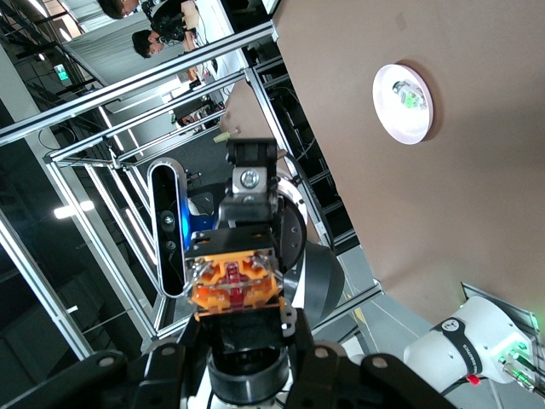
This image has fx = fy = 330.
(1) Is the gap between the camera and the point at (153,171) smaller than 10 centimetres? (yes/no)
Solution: no
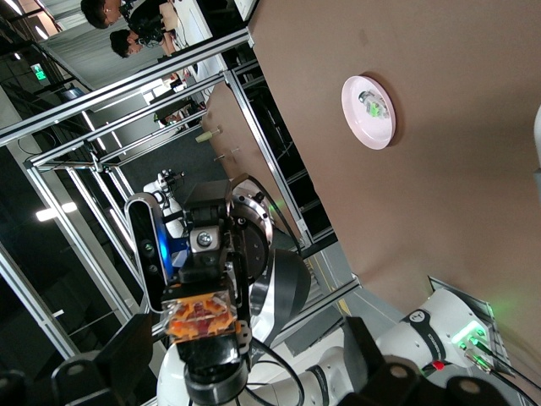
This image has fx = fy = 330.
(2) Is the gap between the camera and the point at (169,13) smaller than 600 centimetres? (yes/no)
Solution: yes
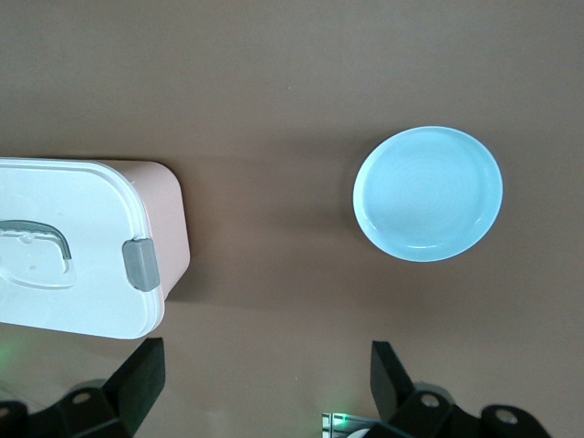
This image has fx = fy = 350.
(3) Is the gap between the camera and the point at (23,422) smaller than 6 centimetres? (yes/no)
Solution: no
